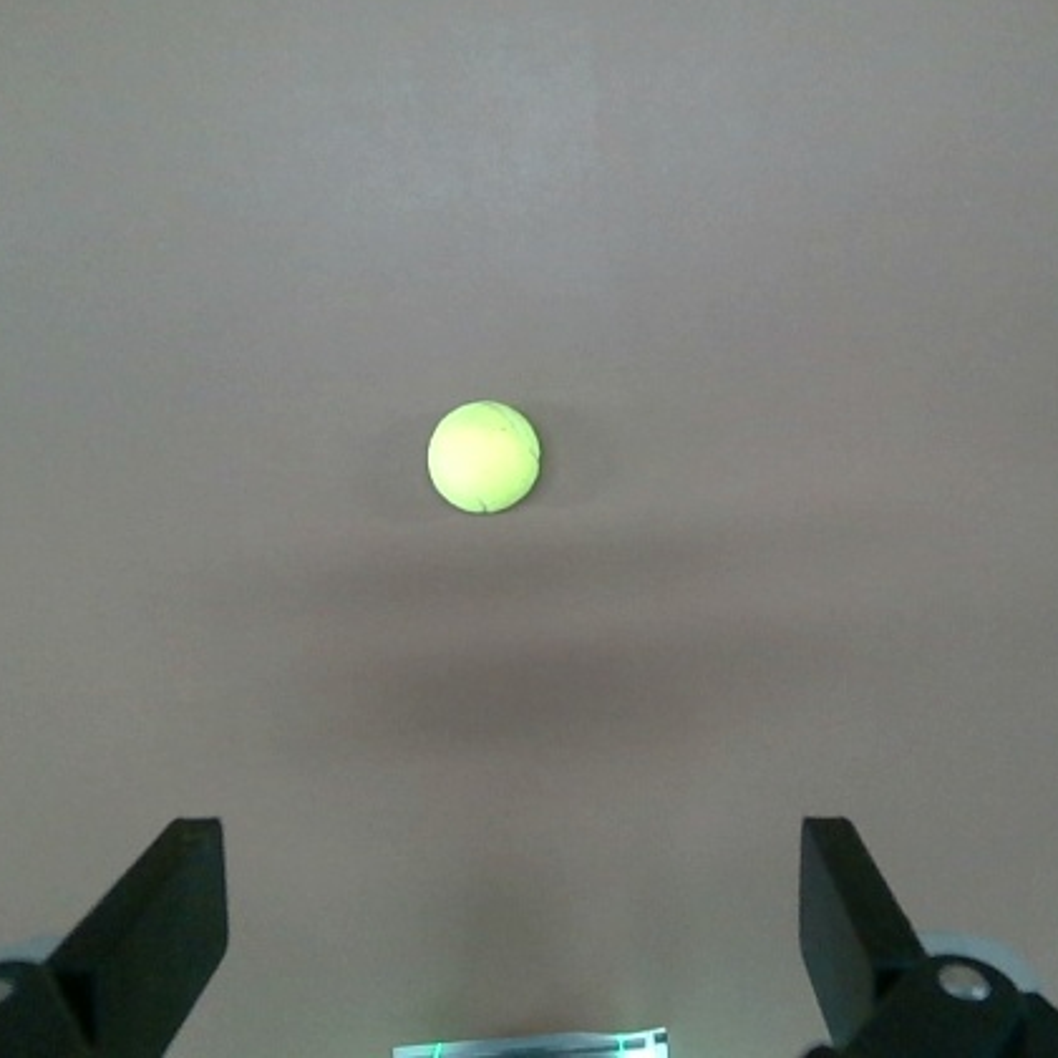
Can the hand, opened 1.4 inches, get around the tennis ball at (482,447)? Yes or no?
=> no
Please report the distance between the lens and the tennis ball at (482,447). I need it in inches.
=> about 22.4 inches
